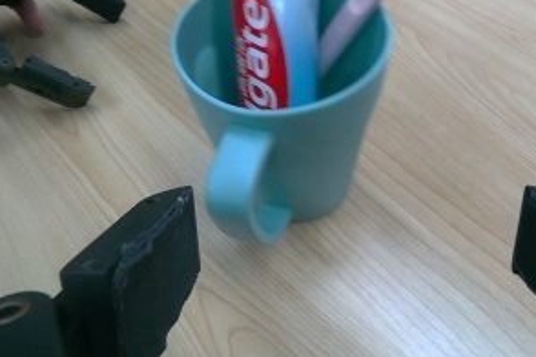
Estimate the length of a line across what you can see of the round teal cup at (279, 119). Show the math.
True span ≈ 7.0 cm
Edge pixels: (191, 103), (363, 134)
Apparent span = √((363 - 191)² + (134 - 103)²) = 175 px
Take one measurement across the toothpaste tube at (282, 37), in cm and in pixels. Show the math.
True span ≈ 3.3 cm
Edge pixels: (236, 37), (316, 37)
Apparent span = 316 - 236 = 80 px
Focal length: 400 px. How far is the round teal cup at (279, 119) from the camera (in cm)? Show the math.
Depth = focal length · true span / apparent span = 400 · 7.0 / 175 = 16.0 cm
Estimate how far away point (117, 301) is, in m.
0.06
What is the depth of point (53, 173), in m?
0.24
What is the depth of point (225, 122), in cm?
14.3
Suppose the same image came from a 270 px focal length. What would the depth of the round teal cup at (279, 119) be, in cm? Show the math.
Depth = focal length · true span / apparent span = 270 · 7.0 / 175 = 10.8 cm
